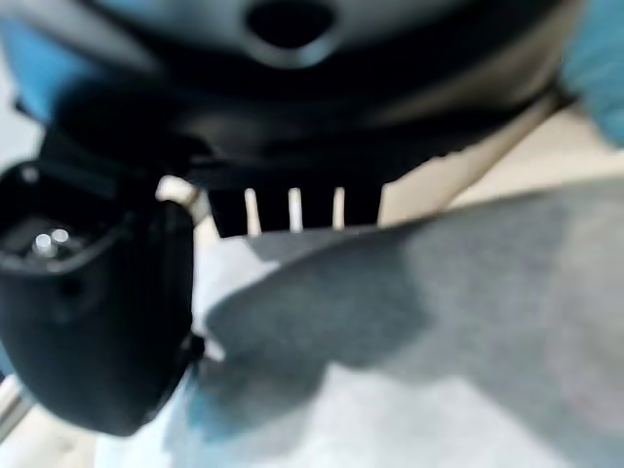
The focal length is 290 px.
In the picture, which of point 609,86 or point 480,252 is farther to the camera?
point 609,86

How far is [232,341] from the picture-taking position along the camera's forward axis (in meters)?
0.11

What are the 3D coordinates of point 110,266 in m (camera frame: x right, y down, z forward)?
(-0.037, 0.004, 0.054)

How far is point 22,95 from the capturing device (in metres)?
0.05

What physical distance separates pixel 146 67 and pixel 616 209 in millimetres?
133

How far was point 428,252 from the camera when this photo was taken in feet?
0.34

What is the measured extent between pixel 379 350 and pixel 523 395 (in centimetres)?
3.8

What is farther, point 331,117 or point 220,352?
point 220,352

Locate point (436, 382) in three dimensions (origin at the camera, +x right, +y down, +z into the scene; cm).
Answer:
(3.4, 3.8, 8.0)

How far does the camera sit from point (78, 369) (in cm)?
6.1

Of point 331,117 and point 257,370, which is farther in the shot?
point 257,370

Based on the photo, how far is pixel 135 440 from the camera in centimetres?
10.0

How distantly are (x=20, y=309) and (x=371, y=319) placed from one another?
0.09 metres

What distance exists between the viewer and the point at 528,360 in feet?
0.25

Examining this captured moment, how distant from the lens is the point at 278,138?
55 mm

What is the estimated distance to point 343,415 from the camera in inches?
3.33

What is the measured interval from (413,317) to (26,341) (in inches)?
3.85
